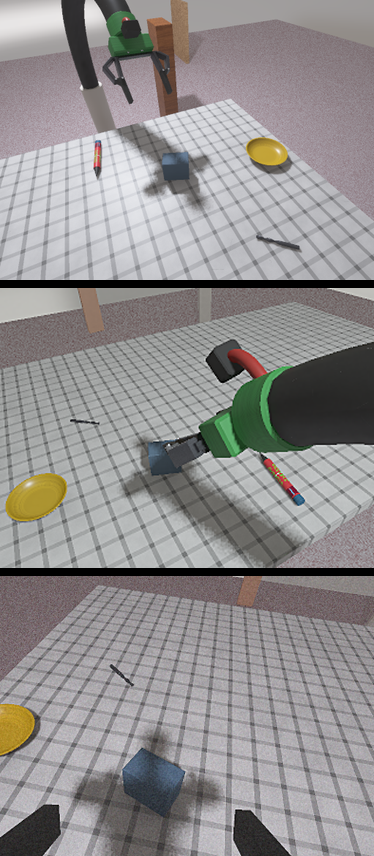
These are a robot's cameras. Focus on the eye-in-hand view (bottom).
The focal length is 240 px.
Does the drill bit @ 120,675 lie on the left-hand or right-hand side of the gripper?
left
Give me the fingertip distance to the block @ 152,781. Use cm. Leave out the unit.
14.6
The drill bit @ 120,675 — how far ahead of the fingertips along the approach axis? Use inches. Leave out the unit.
15.0
